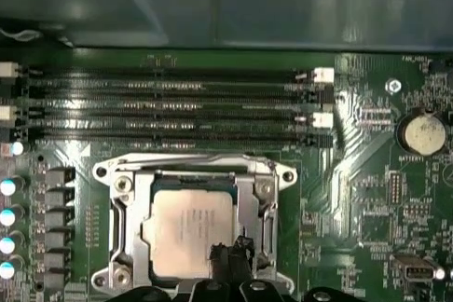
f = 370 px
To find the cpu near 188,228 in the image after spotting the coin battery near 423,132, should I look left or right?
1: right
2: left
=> 2
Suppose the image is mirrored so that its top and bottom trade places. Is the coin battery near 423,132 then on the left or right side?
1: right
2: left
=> 1
